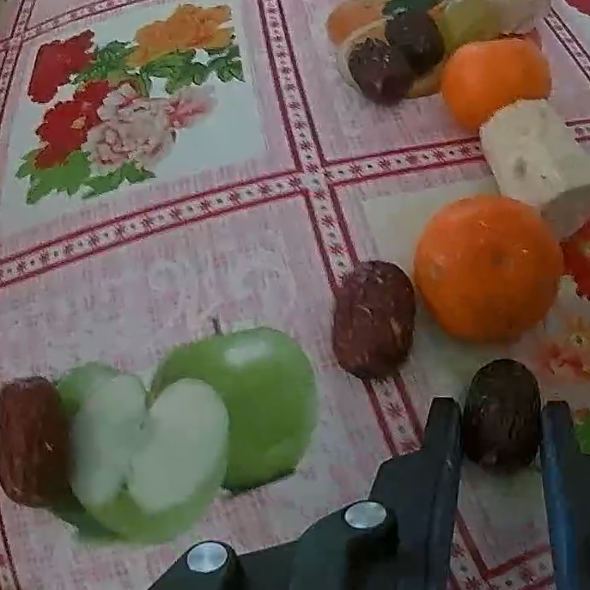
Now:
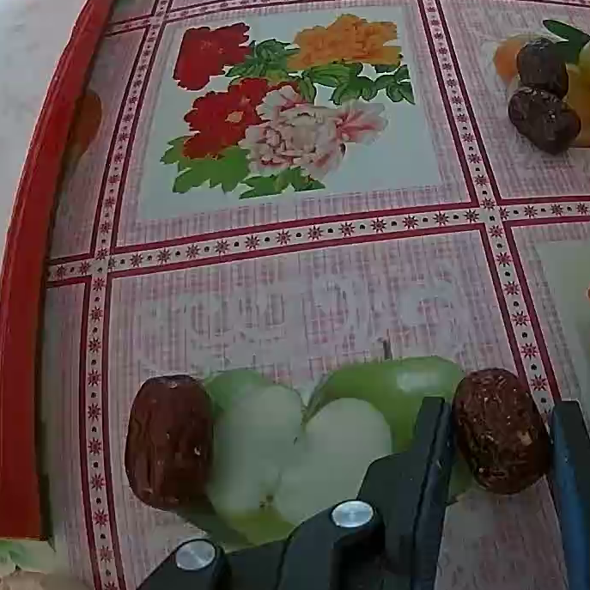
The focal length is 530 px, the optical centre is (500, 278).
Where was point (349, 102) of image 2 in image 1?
[182, 89]
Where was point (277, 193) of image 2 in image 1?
[114, 189]
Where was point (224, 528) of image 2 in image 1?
[91, 520]
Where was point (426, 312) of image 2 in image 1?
[252, 283]
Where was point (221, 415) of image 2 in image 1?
[77, 410]
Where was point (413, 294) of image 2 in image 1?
[240, 267]
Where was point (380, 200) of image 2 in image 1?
[208, 180]
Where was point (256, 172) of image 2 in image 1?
[96, 172]
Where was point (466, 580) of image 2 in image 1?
hidden
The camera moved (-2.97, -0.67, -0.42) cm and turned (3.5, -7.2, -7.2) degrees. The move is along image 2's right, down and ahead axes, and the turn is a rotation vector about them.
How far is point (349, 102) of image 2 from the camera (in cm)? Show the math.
Same point in image 1: (182, 89)
Lens distortion: too large to triangulate
Depth by eye ≈ 17.1 cm
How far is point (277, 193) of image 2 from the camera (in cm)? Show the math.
Same point in image 1: (114, 189)
Lens distortion: too large to triangulate
Depth by eye ≈ 14.8 cm
